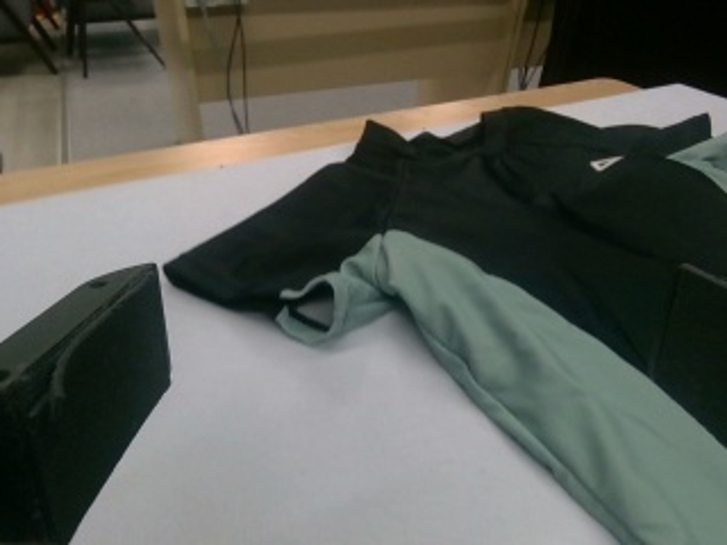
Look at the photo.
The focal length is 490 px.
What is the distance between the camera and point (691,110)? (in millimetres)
565
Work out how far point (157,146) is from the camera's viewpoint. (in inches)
78.7
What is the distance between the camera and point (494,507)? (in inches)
7.5
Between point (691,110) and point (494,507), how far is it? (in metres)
0.568
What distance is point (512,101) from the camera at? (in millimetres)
621
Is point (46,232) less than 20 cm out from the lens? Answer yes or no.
no
